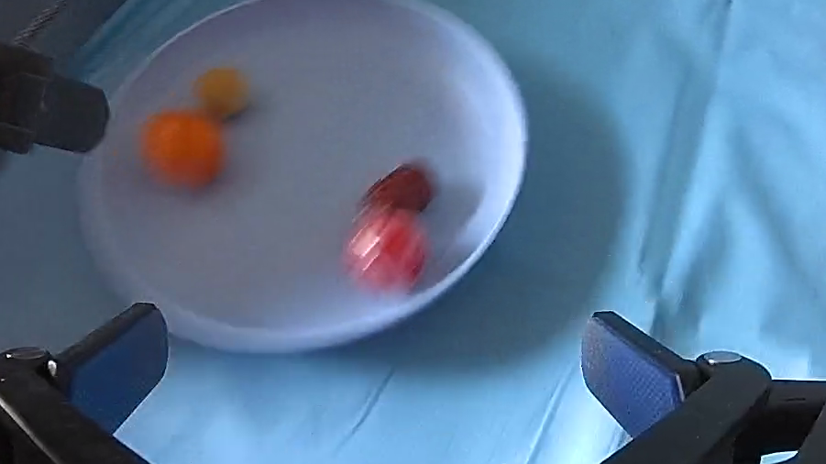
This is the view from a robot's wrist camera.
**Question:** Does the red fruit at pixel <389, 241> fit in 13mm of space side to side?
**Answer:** no

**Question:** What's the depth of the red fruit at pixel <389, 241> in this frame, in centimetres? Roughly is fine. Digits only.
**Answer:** 26

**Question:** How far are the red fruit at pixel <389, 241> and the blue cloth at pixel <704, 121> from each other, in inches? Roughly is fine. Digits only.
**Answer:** 7

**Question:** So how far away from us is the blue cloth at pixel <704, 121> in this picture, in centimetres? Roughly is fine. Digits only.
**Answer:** 32

